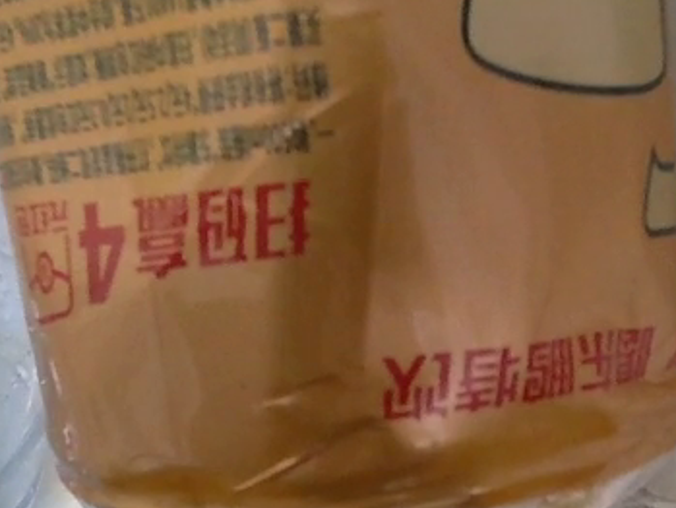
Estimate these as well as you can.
Question: i need the depth for pixel (254,82)
In cm, please.
Answer: 4.9 centimetres

Question: how far away is pixel (671,287) from the camera in this shot
In cm, please.
Answer: 5.8 centimetres

Question: What's the z-distance of pixel (28,388) from the camera? In cm, please.
Answer: 15.3 centimetres

Question: Compute the depth of pixel (283,156) in camera coordinates. In cm, please.
Answer: 4.8 centimetres

Question: Depth estimate for pixel (469,305), please. In cm, please.
Answer: 4.9 centimetres

Question: How far does the camera sit from pixel (64,51)? In cm, please.
Answer: 5.5 centimetres

